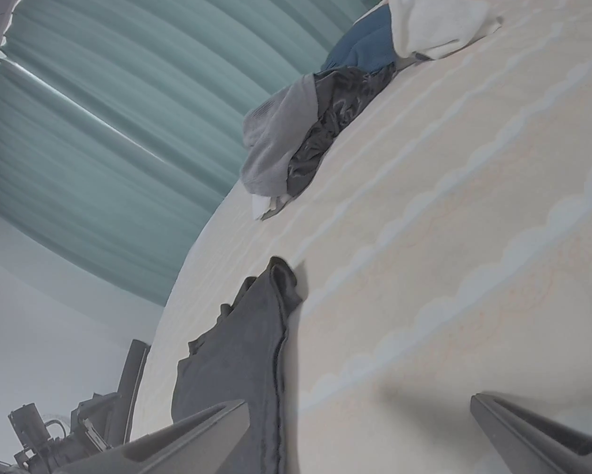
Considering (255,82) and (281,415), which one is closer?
(281,415)

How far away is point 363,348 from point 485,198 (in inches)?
4.51

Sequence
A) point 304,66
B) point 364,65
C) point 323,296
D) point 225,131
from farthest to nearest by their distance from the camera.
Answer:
point 225,131 → point 304,66 → point 364,65 → point 323,296

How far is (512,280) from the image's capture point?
0.080m

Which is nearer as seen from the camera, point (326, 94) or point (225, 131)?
point (326, 94)

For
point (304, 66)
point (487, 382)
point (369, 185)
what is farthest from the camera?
point (304, 66)

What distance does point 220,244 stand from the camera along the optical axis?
0.742 m

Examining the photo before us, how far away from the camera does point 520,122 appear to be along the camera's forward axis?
11.6 centimetres

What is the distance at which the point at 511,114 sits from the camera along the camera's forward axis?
12.6 cm

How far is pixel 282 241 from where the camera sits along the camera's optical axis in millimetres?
324

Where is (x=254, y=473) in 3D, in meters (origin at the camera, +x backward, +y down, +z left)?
(-0.132, 0.169, 0.042)

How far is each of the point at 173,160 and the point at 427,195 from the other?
188.2 cm

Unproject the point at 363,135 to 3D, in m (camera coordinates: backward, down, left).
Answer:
(-0.309, -0.136, -0.084)

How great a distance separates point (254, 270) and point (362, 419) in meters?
0.277

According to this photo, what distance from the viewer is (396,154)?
0.218 meters

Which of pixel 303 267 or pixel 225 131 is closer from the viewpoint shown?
pixel 303 267

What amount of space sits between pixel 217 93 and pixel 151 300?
222.7 cm

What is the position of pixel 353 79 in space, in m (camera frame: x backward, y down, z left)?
(-0.376, -0.267, -0.083)

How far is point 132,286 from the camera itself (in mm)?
2438

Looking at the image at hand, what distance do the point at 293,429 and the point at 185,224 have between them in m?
2.099

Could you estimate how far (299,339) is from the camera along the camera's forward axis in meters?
0.186

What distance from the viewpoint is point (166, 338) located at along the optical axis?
82.1cm

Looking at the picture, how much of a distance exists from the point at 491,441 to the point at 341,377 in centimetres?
9.4
